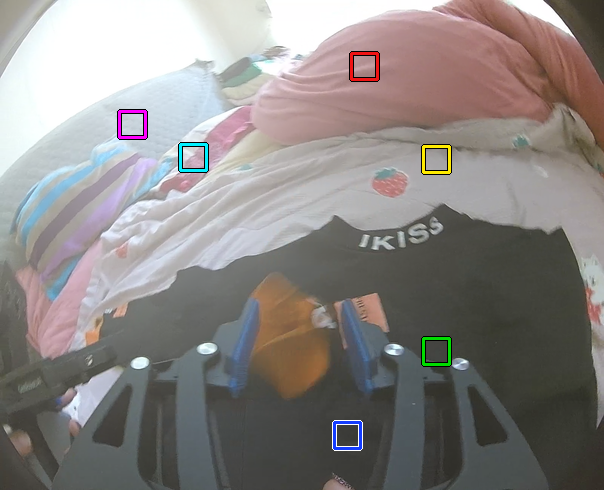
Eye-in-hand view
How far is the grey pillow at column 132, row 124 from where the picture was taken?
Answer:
Around 30.9 inches.
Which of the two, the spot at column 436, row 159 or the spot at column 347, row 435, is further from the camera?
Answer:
The spot at column 436, row 159 lies farther out.
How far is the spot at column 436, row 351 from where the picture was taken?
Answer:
Close to 5.4 inches.
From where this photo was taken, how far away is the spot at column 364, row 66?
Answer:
Close to 11.9 inches.
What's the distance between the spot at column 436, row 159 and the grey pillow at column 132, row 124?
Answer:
Roughly 48.1 inches in a straight line.
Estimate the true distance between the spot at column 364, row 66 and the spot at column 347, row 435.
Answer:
It's about 19.2 inches.
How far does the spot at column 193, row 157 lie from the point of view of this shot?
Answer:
About 28.2 inches.
